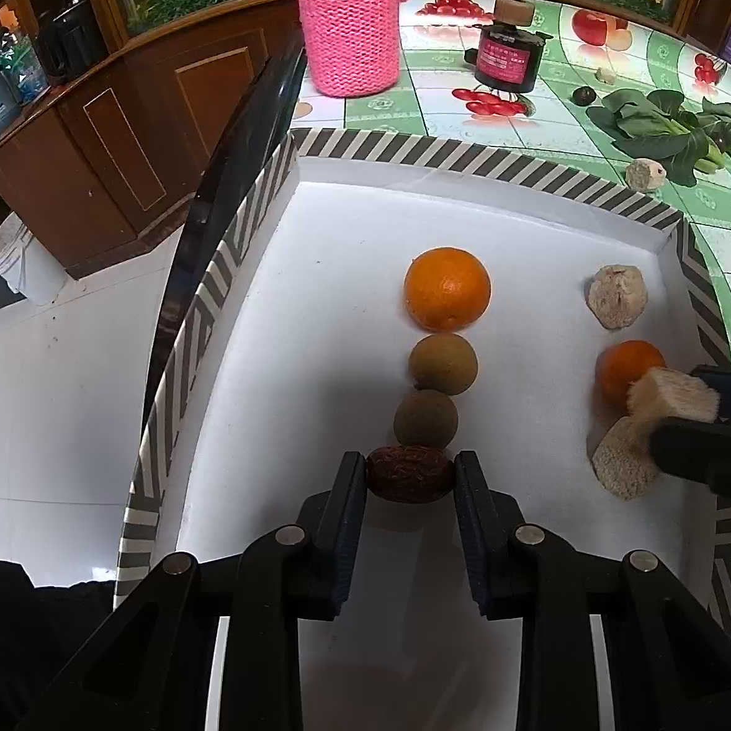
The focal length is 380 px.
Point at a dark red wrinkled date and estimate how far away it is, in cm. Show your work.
Pixel: (409, 473)
Edges: (410, 446), (410, 503)
Size in pixels = 503 - 446 = 57 px
True size ≈ 1.8 cm
Distance = focal length · true size / size in pixels = 380 · 1.8 / 57 = 12.0 cm
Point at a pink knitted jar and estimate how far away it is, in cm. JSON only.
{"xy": [354, 44], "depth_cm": 20.9}
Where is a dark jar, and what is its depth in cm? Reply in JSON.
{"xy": [506, 59], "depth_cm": 24.1}
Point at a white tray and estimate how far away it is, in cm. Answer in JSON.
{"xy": [328, 304], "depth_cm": 16.3}
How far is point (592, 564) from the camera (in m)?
0.07
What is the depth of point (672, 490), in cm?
13.7
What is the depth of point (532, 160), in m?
0.17
